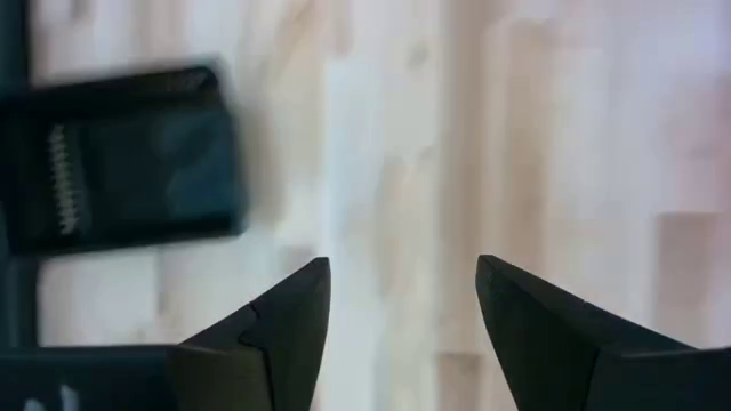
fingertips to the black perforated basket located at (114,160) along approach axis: 18 cm
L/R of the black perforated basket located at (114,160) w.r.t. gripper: left
